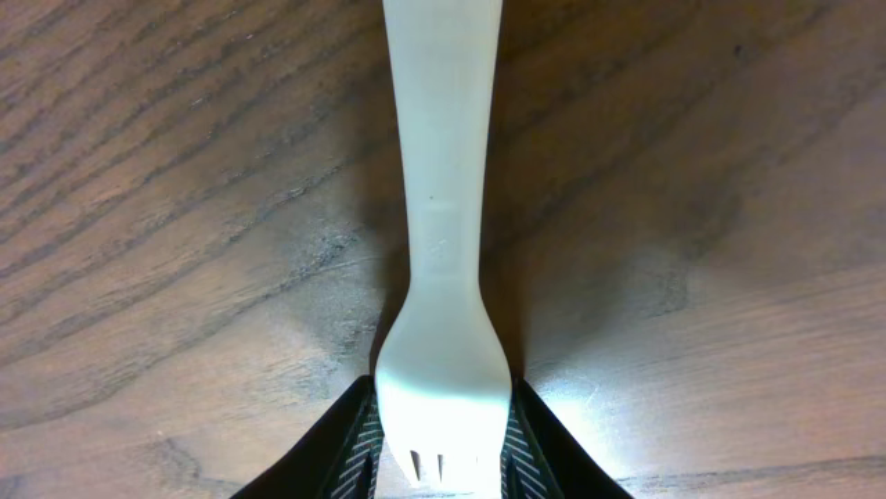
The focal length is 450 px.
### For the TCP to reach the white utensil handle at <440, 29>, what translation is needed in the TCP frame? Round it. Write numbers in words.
Zero centimetres to the right; seven centimetres up; zero centimetres forward

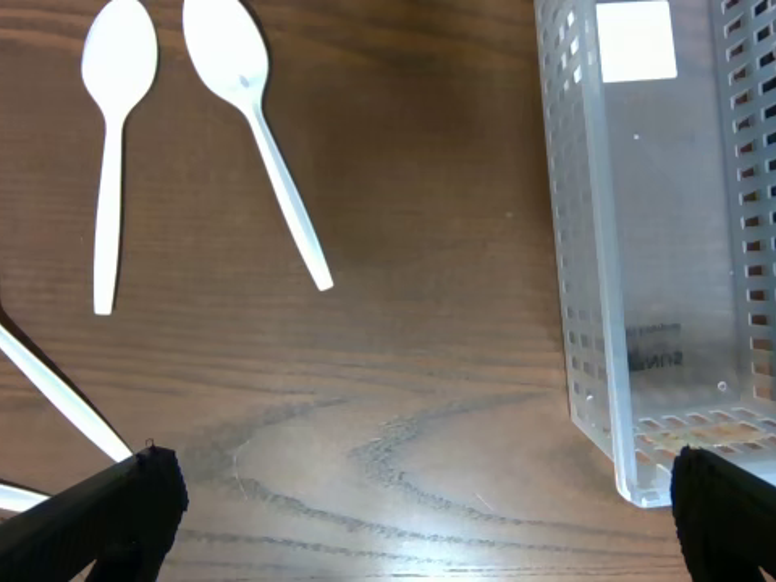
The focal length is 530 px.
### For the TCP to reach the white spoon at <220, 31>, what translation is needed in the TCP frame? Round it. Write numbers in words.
Eleven centimetres to the left; seven centimetres up; twenty-four centimetres forward

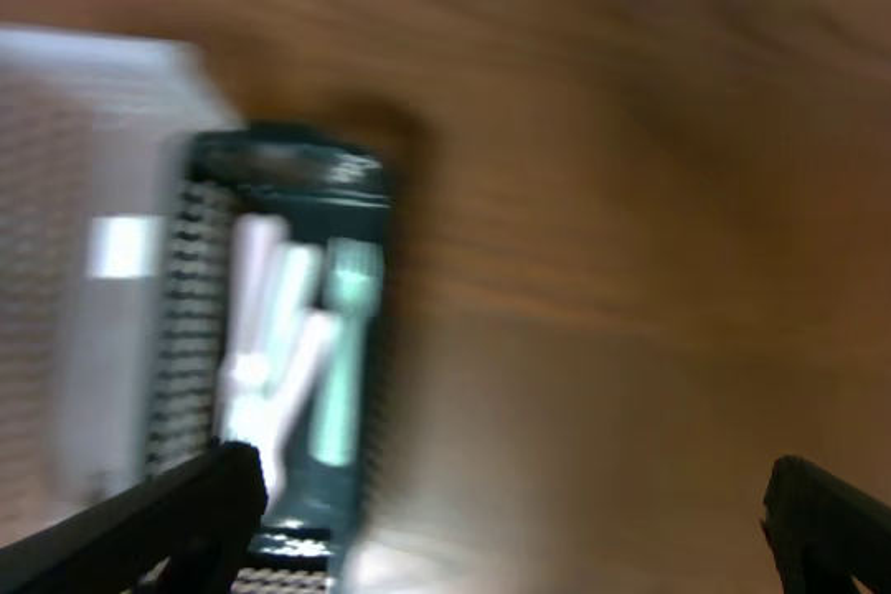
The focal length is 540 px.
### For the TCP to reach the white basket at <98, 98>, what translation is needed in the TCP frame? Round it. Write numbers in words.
Twenty-nine centimetres to the left; four centimetres up; thirty-two centimetres forward

